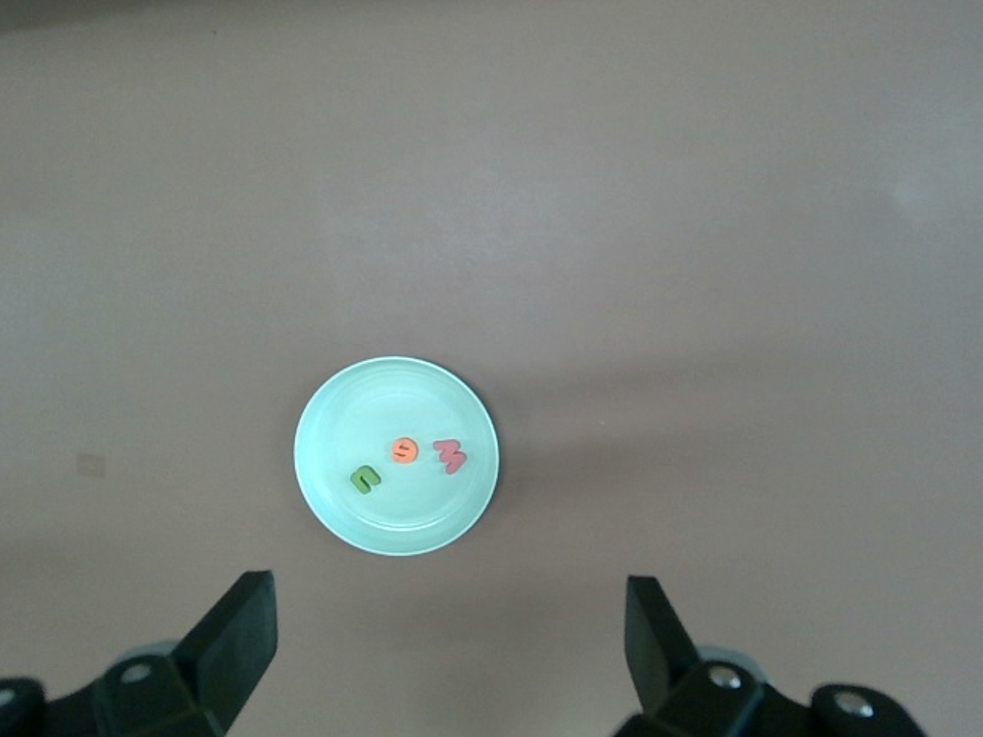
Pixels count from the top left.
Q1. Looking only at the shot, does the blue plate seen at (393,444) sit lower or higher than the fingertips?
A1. Higher

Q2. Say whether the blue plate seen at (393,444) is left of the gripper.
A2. Yes

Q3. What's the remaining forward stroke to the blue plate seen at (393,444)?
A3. Approx. 42.3 centimeters

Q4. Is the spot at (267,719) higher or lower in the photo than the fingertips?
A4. Lower

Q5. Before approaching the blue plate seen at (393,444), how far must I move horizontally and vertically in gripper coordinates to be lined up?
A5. Left by 8.6 centimeters, then down by 6.2 centimeters

